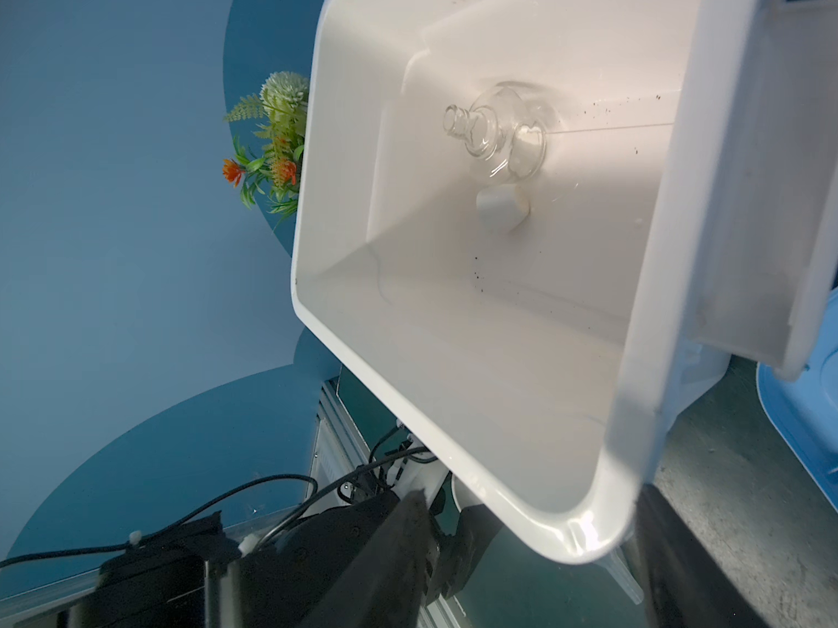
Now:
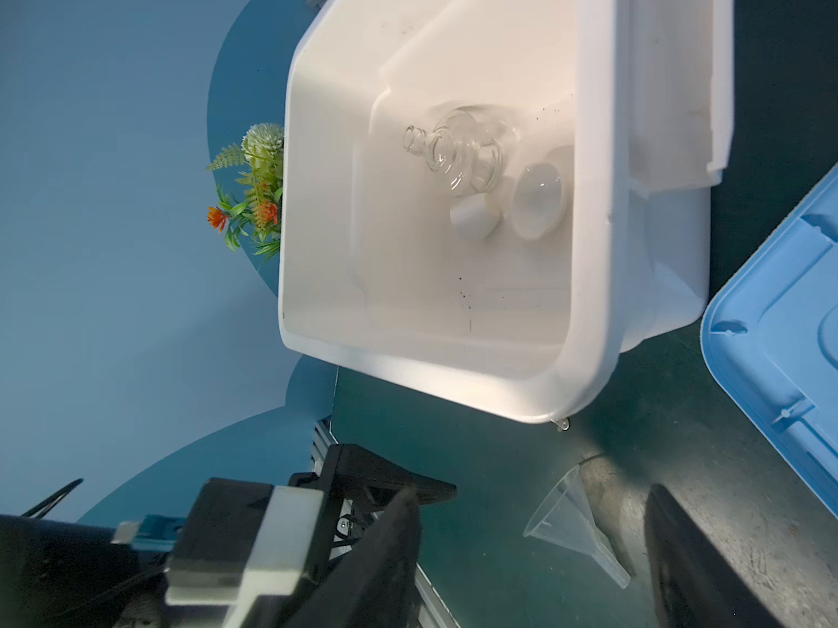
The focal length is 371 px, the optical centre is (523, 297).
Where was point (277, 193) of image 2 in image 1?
[297, 151]
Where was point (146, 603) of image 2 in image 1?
moved
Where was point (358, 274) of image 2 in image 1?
[381, 251]
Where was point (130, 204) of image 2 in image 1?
[140, 146]
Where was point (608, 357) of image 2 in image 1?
moved
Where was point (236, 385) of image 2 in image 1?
[244, 341]
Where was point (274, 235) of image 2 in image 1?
[291, 194]
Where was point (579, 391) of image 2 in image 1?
moved
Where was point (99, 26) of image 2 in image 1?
out of view
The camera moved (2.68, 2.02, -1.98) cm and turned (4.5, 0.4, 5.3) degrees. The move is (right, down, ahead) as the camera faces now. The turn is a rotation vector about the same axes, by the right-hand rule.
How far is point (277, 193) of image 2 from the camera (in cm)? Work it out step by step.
Match in image 1: (297, 151)
Lens distortion: small, but non-square pixels can throw off triangulation
Depth ≈ 44.1 cm
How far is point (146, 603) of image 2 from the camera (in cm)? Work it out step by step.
Match in image 1: it moved, so can't triangulate
Depth ≈ 18.0 cm
